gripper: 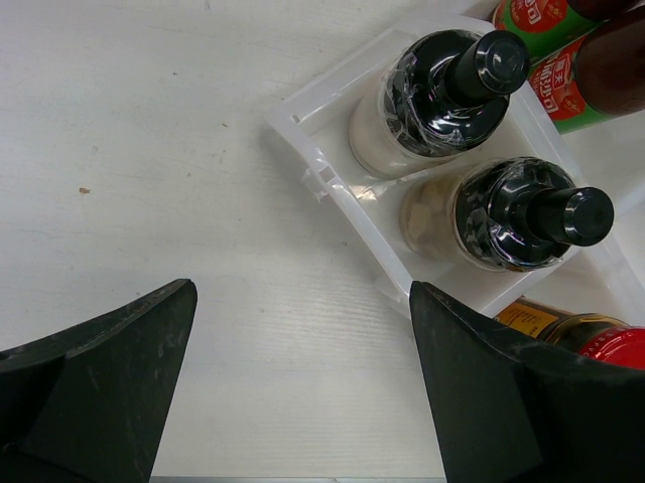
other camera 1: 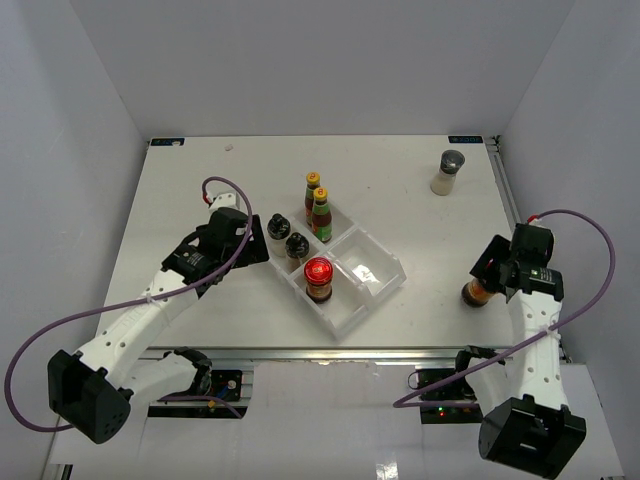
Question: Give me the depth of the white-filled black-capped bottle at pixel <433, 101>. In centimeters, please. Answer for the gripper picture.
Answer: approximately 17.8 centimetres

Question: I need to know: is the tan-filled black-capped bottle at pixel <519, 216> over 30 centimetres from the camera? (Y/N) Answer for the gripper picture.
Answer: N

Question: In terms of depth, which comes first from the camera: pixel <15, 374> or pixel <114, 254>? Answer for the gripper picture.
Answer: pixel <15, 374>

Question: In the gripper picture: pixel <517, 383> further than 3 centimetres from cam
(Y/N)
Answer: Y

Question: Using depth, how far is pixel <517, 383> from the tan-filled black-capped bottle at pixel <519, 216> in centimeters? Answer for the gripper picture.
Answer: approximately 13.6 centimetres

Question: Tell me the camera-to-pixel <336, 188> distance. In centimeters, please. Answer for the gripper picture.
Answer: approximately 21.6 centimetres

